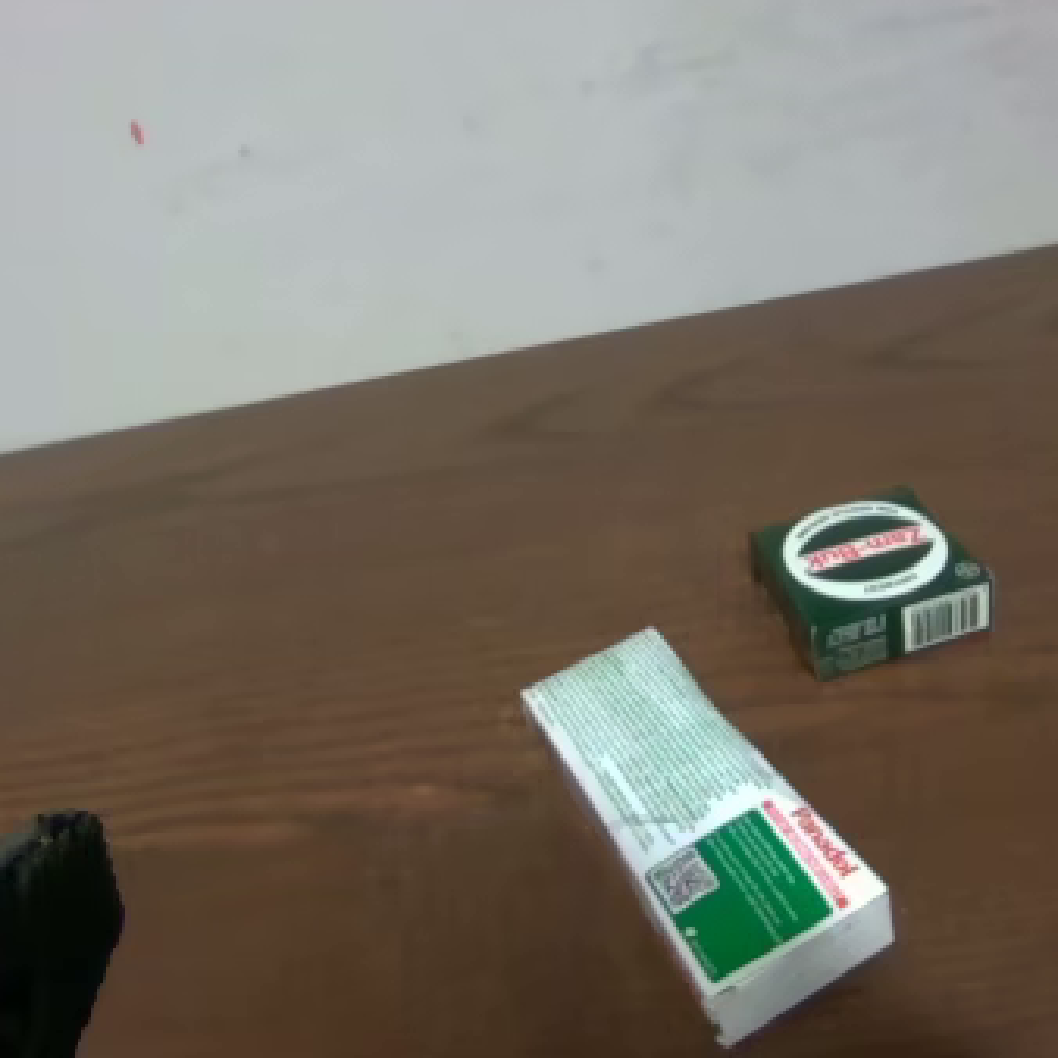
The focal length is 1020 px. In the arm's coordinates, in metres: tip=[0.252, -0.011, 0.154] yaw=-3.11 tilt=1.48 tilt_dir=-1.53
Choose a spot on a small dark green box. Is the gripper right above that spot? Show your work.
Small dark green box: at (871, 583)
Spot straight below the gripper: below the image
Offset right in the image ≈ 0.080 m
Offset up in the image ≈ 0.208 m
Image right, in the arm's axes = (cos(yaw), sin(yaw)) = (cos(-3.11), sin(-3.11)) = (-1.000, -0.032)
Image up, in the arm's axes = (-sin(yaw), cos(yaw)) = (0.032, -1.000)
Move = offset right × image right + offset up × image up = 0.080 × (-1.000, -0.032) + 0.208 × (0.032, -1.000) = (-0.073, -0.211) m
Goal = tip + move = (0.252, -0.011) + (-0.073, -0.211) = (0.179, -0.222) m
Length of the move = √((-0.073)² + (-0.211)²) = 0.223 m
Lined up (within 0.02 m)? 0.223 ≥ 0.02, so no
